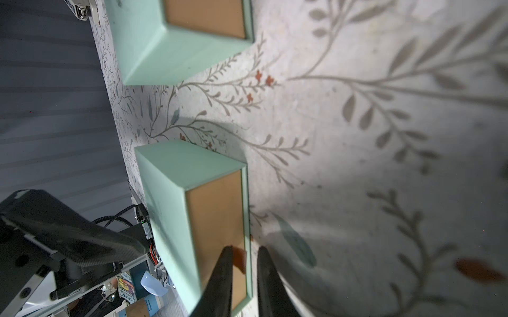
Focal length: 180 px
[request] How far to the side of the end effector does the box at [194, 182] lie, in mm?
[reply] 24 millimetres left to line up with the box at [194, 182].
